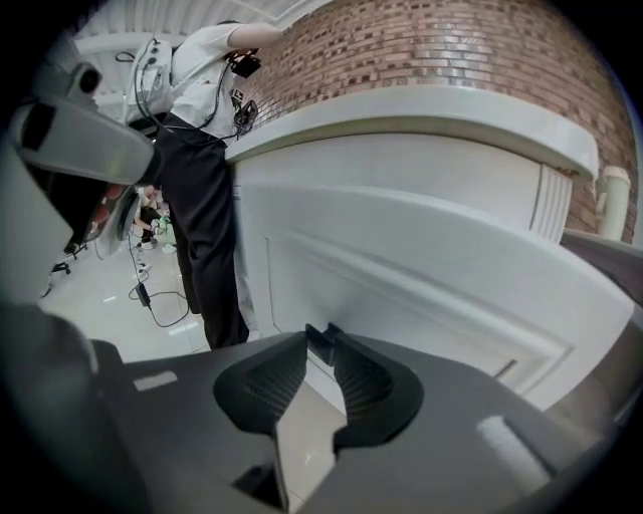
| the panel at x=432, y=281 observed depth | 18.8cm |
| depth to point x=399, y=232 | 20.1cm |
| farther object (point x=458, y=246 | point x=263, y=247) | point x=263, y=247 |
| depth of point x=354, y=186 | 22.7cm |
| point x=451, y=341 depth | 17.6cm |
